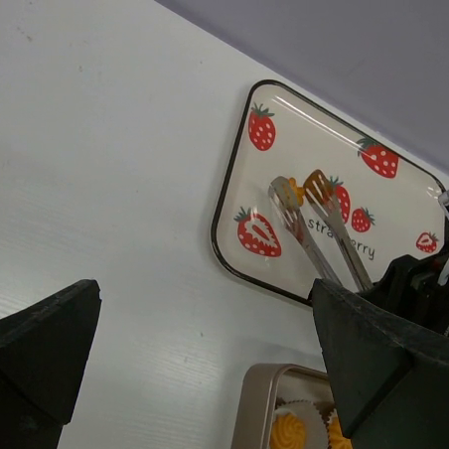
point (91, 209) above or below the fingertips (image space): above
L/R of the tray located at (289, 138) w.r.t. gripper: right
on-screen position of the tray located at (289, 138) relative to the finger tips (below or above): above
